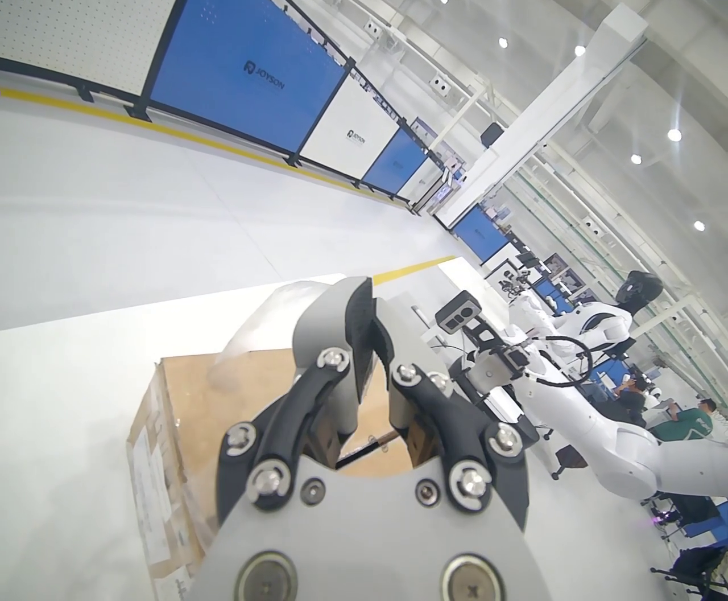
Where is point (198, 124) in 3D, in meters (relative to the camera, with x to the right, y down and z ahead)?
(-1.470, -1.492, 2.208)

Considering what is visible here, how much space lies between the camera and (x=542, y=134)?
5953 millimetres

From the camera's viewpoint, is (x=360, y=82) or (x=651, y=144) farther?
(x=651, y=144)

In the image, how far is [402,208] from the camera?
5849 millimetres

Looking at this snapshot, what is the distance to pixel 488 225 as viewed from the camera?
7.61 m

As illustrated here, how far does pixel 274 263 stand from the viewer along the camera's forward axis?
175.6 cm

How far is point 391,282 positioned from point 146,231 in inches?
80.94

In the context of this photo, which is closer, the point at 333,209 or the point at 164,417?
the point at 164,417

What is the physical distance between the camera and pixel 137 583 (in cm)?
21.0

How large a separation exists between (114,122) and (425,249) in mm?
4171

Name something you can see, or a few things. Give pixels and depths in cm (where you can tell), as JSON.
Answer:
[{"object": "box", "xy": [199, 398], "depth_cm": 19.5}, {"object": "filmy tape", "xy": [267, 319]}]

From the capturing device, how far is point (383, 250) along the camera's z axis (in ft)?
11.05

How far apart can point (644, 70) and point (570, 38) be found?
5.537 feet

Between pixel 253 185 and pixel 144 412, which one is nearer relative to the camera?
pixel 144 412

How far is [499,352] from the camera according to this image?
36.4cm

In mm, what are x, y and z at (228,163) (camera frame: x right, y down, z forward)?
(-1161, -1115, 2154)

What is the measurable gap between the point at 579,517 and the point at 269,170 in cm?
435.6

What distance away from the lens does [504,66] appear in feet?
20.61
